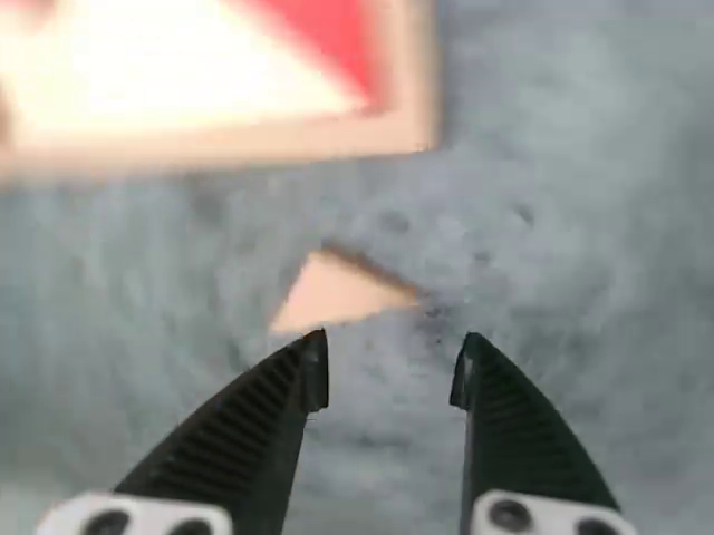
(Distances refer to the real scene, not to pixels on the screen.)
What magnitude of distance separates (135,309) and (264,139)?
7.2cm

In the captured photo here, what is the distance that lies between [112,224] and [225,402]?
0.08 meters

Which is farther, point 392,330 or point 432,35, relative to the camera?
point 392,330

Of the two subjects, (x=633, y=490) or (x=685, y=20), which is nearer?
(x=685, y=20)

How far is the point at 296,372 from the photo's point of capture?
111 millimetres

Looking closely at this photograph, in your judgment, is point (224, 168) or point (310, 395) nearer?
point (310, 395)

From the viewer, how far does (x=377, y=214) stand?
142 millimetres

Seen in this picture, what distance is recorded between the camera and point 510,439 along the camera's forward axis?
0.300 feet

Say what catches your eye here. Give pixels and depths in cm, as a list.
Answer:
- wooden tray (223, 144): 13.1 cm
- red triangle (335, 27): 11.4 cm
- small tan triangle (335, 292): 15.2 cm

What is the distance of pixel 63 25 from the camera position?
0.398 ft

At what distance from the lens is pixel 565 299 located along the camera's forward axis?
0.493ft

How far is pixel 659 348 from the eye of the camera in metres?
0.16

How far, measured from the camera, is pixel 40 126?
0.13m

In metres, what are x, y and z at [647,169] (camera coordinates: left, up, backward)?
(-0.073, 0.026, -0.131)

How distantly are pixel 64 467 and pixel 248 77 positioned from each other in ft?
0.54

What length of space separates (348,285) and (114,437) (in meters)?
0.11

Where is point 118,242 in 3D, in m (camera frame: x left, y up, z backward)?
(0.074, 0.008, -0.149)

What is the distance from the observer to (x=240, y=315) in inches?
6.28
